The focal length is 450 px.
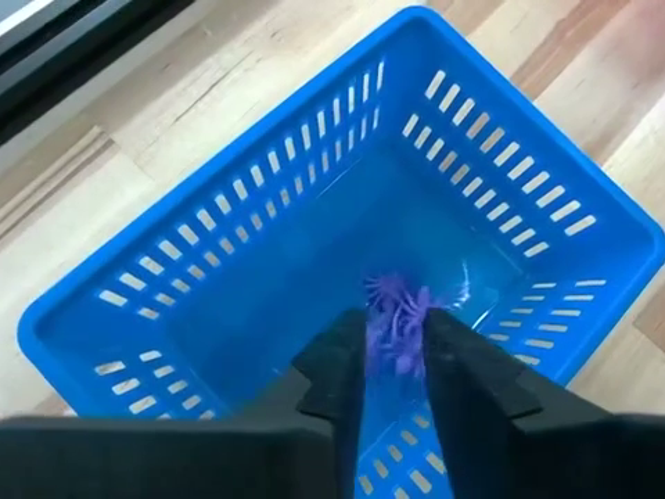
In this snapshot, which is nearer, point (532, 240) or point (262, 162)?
point (262, 162)

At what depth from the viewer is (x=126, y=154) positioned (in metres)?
0.19

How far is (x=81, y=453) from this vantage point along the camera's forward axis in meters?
0.04

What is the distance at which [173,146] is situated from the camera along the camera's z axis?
188 mm

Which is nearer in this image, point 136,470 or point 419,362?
point 136,470

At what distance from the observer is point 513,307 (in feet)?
0.57

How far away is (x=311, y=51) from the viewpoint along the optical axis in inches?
7.95

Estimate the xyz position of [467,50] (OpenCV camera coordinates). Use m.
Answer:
(0.043, -0.063, 0.140)

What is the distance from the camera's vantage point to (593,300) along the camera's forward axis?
134 mm

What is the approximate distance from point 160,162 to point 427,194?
11.1 centimetres

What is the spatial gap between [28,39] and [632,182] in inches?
10.13

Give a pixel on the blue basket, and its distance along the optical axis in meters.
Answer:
[189,264], 0.152 meters

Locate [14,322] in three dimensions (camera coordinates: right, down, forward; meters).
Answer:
(-0.116, 0.027, 0.170)

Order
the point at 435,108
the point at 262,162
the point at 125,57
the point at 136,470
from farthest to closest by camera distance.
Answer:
1. the point at 125,57
2. the point at 435,108
3. the point at 262,162
4. the point at 136,470

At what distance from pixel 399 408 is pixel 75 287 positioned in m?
0.12

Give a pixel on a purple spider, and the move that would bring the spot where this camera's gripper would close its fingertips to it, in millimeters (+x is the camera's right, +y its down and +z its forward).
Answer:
(395, 316), offset (8, 6, 65)

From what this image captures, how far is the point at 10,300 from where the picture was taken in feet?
0.56

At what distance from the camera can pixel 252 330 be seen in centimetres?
17.3

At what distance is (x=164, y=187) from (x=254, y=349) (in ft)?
0.24
